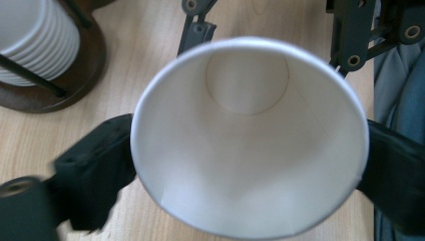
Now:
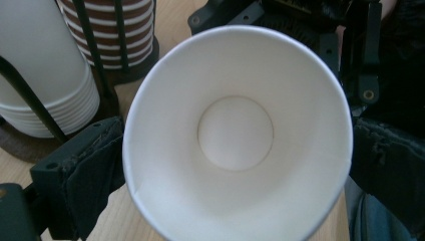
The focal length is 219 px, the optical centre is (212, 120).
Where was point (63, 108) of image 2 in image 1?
[30, 52]
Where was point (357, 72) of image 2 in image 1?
moved
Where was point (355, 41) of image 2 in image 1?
moved
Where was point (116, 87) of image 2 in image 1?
[95, 13]
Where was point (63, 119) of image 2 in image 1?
[37, 65]
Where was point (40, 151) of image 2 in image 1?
[32, 100]
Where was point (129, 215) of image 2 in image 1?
hidden
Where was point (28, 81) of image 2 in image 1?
out of view
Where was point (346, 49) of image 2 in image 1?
moved
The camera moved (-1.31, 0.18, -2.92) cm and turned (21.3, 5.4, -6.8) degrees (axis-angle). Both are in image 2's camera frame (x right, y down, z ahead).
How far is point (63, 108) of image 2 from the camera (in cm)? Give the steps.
Match in image 1: (30, 52)
Lens distortion: small
With the camera's turn undone = (30, 52) rotated by (-21.3, -5.4, 6.8) degrees = (11, 111)
Disparity in x = 11 - 63 = -52 px
Pixels from centre = 11 - 212 = -201 px
Depth = (focal length * move right - pixels from centre * move ahead) / disparity = (219 * (-1.31) - (-201) * (-2.92)) / (-52) = (-286.89 - 586.92) / (-52) = -873.81 / (-52) = 16.8 cm
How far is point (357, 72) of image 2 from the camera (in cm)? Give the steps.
Match in image 1: it moved, so can't triangulate
Depth: about 11.6 cm
